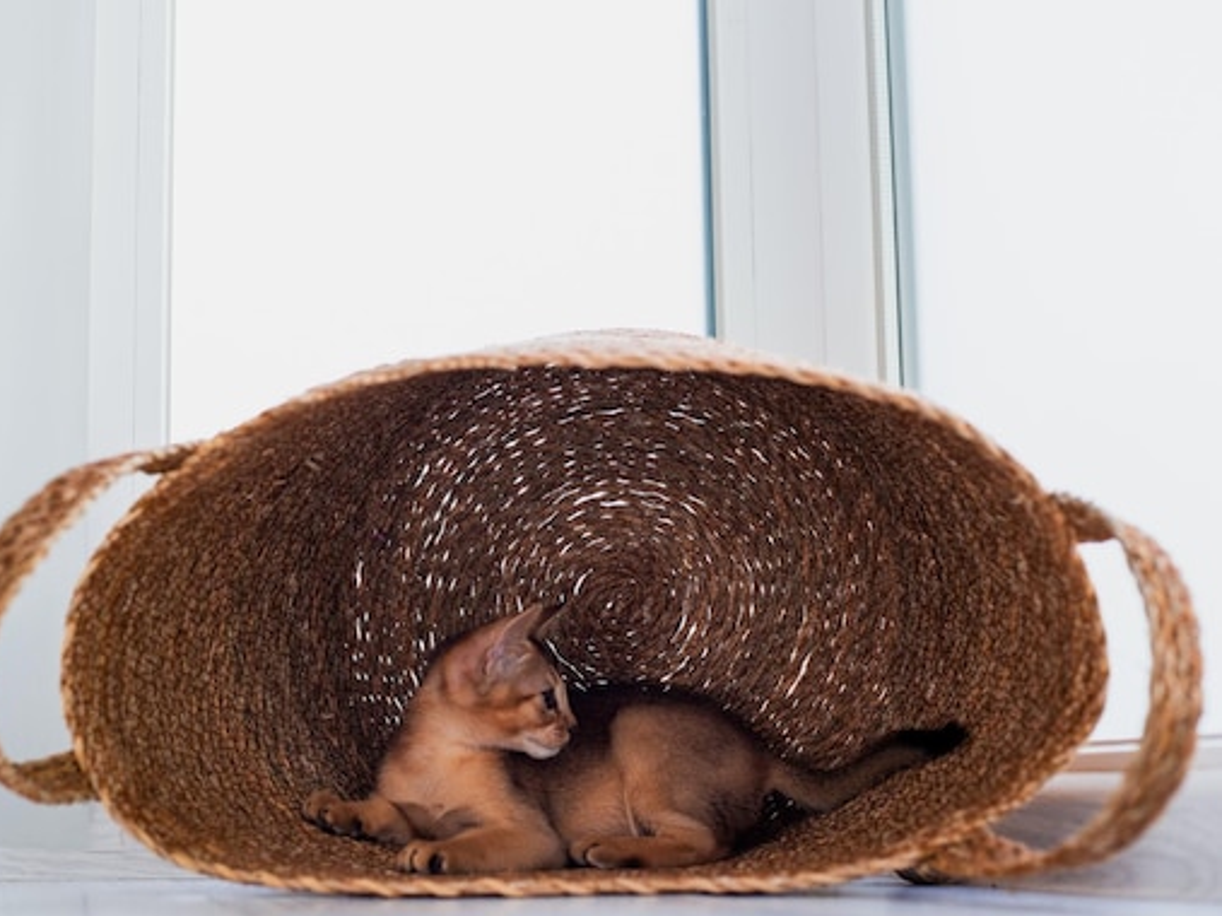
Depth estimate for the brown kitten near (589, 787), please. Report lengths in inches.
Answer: 60.9
